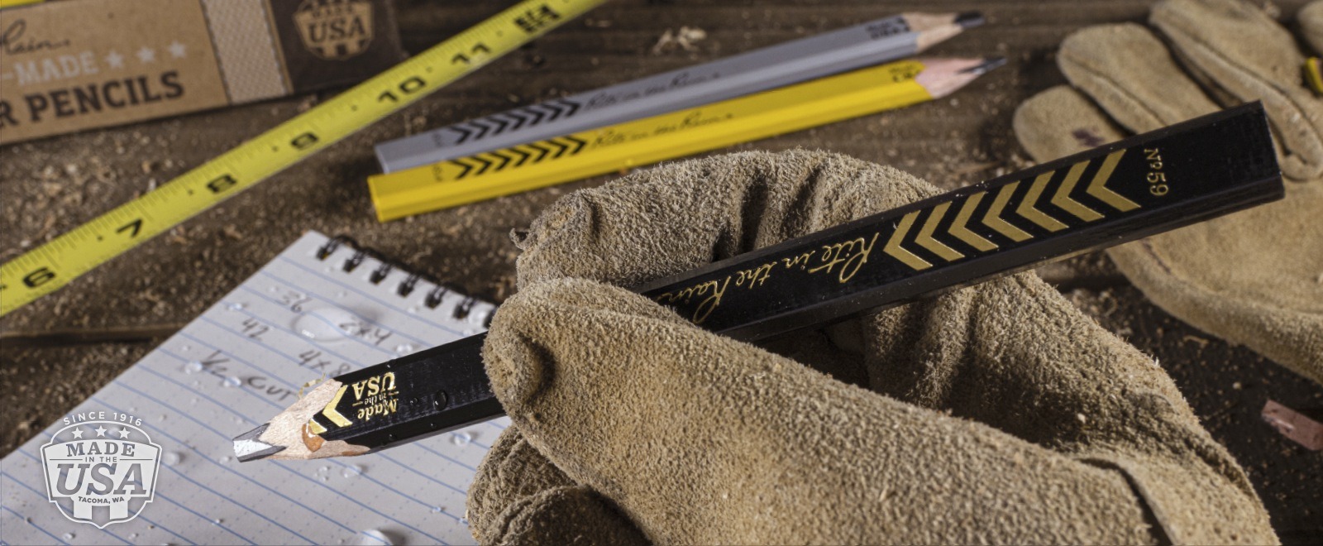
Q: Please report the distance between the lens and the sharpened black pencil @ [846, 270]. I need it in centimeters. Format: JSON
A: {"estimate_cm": 22.2}
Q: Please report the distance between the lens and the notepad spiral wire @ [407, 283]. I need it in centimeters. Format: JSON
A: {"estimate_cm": 32.2}
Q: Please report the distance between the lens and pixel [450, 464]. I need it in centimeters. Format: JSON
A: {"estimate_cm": 28.5}
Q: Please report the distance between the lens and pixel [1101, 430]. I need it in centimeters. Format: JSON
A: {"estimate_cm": 21.3}
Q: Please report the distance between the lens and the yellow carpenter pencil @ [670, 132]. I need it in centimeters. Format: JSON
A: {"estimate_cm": 35.2}
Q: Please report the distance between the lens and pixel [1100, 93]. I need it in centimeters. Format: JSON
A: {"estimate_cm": 34.7}
